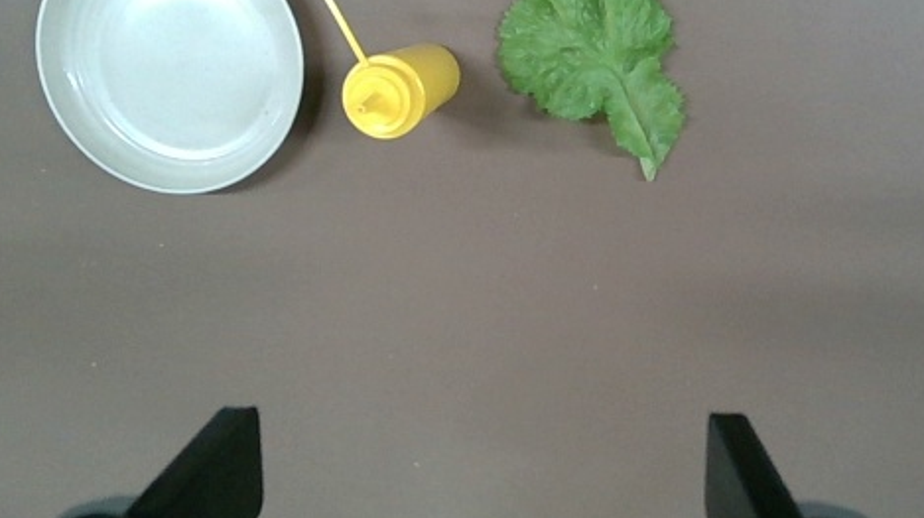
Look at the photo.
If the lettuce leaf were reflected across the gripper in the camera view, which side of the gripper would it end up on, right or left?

left

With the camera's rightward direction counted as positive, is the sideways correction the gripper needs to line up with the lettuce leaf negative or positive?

positive

